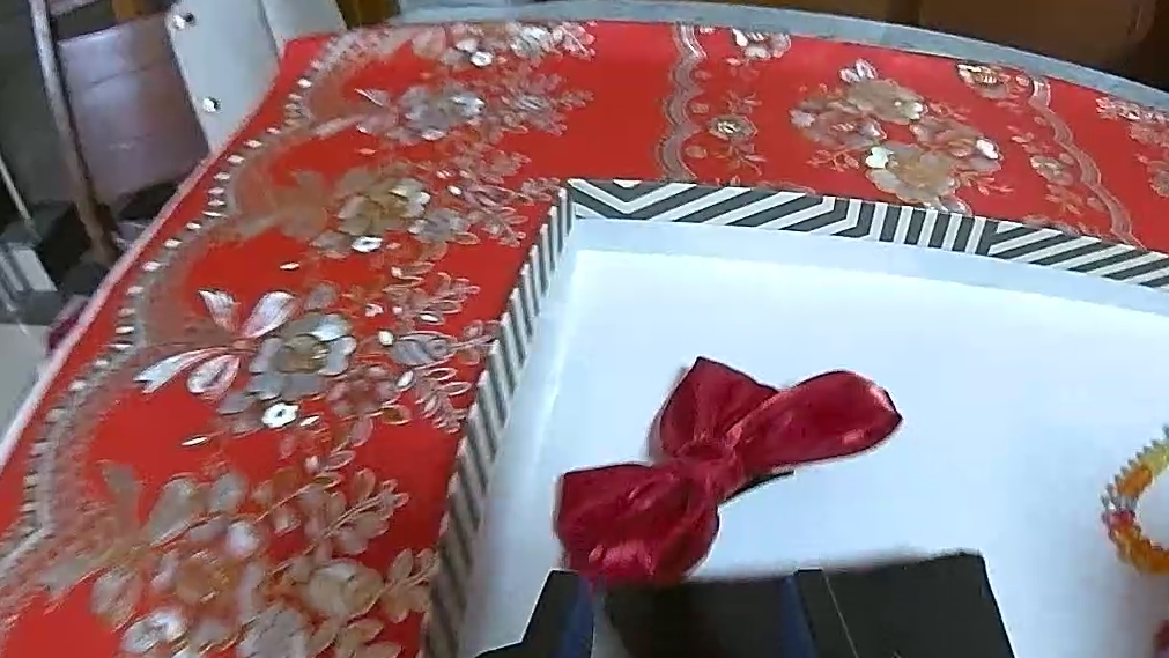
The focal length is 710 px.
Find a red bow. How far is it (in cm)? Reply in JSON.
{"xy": [634, 522], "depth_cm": 19.0}
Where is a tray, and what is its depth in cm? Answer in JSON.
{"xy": [1033, 355], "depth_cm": 27.4}
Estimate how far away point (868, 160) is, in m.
0.367
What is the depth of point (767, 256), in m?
0.295
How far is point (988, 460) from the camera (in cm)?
24.0
